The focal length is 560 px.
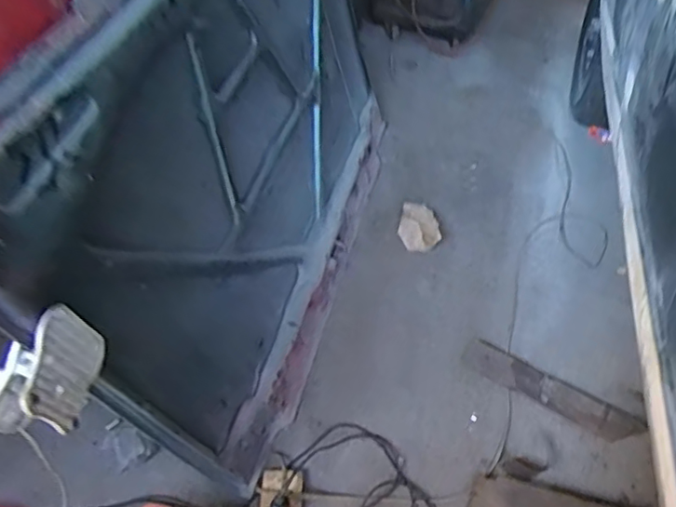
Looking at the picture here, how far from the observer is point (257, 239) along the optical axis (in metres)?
1.224

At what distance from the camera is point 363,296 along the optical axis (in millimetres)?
1510

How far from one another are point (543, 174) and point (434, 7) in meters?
0.788

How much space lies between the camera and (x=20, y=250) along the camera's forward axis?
0.683 metres

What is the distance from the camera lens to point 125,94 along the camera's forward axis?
2.821 feet

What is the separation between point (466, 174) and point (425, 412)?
0.839 meters

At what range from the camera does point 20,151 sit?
68.3 centimetres

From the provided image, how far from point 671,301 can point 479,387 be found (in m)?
0.723

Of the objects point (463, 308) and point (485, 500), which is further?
point (463, 308)

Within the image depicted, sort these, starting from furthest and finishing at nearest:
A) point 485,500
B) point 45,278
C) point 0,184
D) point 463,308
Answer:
point 463,308
point 485,500
point 45,278
point 0,184

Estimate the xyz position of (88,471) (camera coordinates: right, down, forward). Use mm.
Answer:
(-483, 443, 1262)

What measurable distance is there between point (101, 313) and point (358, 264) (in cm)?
84.0

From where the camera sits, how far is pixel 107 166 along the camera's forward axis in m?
0.810

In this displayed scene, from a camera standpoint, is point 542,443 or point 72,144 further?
point 542,443

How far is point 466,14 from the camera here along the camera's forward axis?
1985mm

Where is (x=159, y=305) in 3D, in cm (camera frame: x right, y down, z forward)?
(-26.6, 8.3, 95.7)

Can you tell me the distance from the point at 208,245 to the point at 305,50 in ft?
1.950

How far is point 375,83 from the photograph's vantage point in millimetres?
2092

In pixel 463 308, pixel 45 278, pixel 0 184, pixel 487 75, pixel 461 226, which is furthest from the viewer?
pixel 487 75

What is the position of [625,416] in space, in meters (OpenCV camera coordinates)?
(0.675, 0.385, 1.202)

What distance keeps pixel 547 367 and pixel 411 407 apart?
14.56 inches

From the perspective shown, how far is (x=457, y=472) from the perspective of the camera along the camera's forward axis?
1.185m
